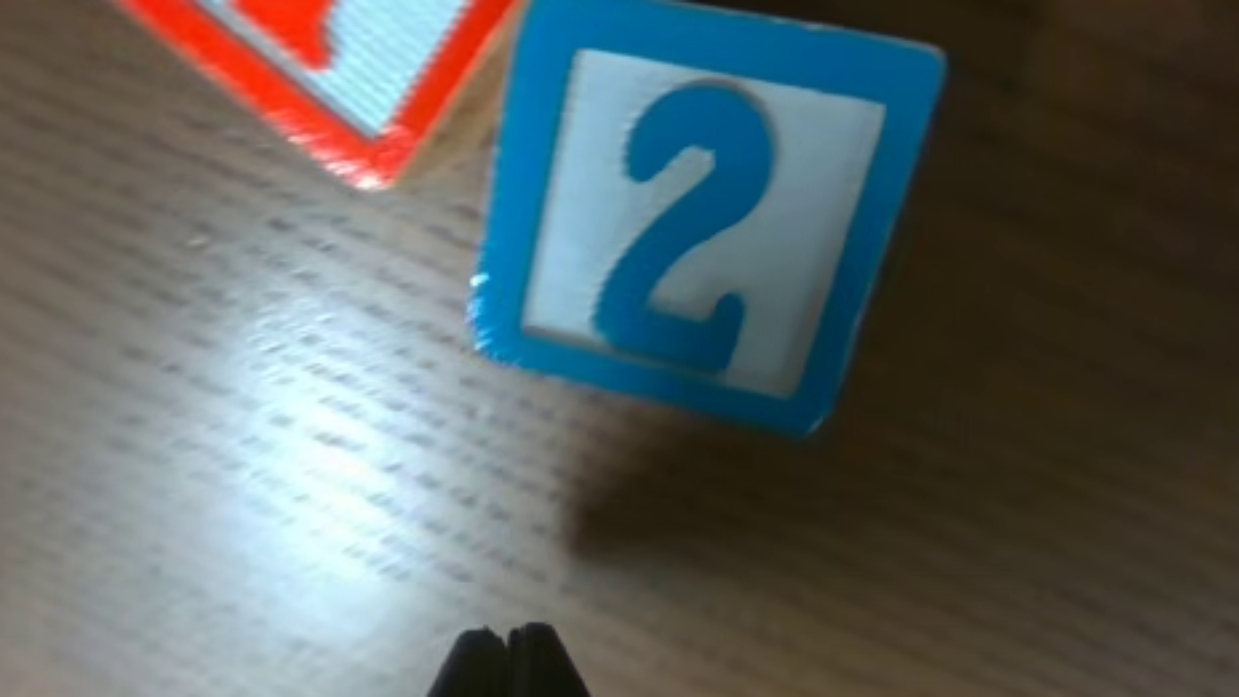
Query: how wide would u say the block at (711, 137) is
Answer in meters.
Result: 0.030 m.
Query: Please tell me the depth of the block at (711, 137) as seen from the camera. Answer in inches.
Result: 2.5 in.
